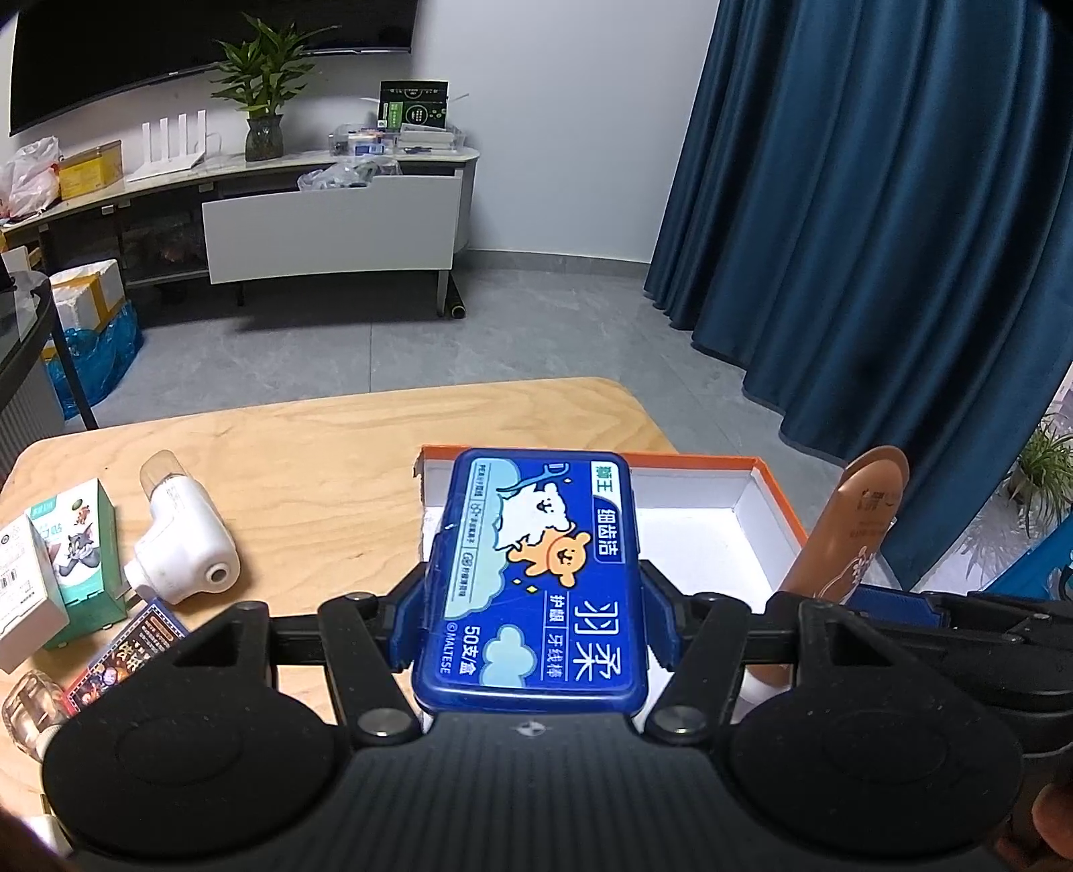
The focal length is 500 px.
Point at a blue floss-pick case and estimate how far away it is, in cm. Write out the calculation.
Pixel: (538, 577)
Endpoints: (424, 581), (640, 581)
Apparent size = 640 - 424 = 216 px
True size: about 5.6 cm
Depth = focal length * true size / apparent size = 500 * 5.6 / 216 = 13.0 cm
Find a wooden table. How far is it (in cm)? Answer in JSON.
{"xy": [322, 457], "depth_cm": 33.1}
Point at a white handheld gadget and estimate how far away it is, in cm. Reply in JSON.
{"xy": [182, 541], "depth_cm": 20.6}
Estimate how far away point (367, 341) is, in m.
1.191
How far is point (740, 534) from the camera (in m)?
0.331
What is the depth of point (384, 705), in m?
0.064
